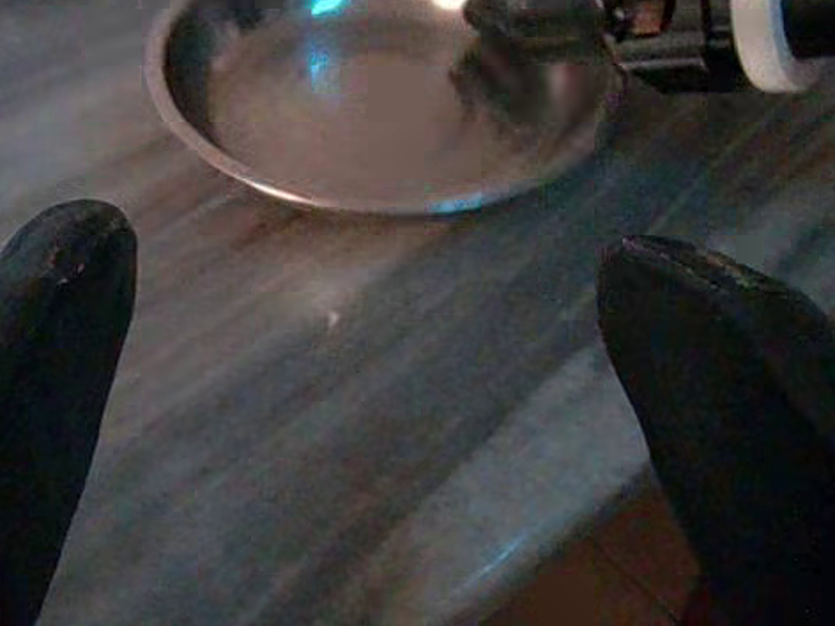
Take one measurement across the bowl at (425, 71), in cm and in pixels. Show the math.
Real span ≈ 16.0 cm
Edge pixels: (145, 71), (616, 71)
Span in the image = 616 − 145 = 471 px
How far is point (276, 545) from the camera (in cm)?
14.1
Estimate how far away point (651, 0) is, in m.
0.221
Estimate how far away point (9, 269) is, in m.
0.075
